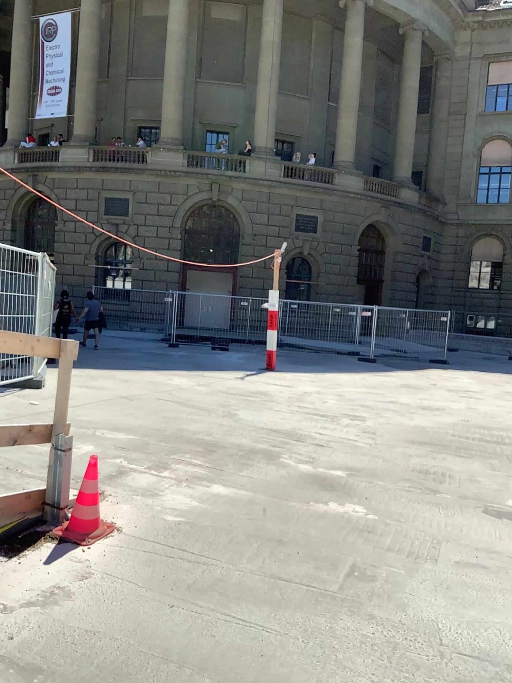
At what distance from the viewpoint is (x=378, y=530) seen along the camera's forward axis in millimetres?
3641

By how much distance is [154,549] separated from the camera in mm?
3277

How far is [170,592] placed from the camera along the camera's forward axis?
9.34ft

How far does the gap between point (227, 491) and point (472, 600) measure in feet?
5.98

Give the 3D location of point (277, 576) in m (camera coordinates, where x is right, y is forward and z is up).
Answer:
(0.11, 3.04, -1.26)

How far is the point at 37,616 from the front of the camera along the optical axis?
8.51 feet

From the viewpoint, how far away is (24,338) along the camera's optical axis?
335 cm

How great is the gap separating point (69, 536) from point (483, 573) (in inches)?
93.3

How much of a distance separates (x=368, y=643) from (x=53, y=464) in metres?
2.11

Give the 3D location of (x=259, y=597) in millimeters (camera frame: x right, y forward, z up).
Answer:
(8, 2834, -1280)

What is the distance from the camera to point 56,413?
3.55m

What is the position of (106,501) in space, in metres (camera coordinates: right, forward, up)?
(-1.02, 3.88, -1.10)

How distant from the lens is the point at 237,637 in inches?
99.3

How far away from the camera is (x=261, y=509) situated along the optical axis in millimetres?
3883

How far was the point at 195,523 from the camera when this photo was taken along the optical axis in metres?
3.65
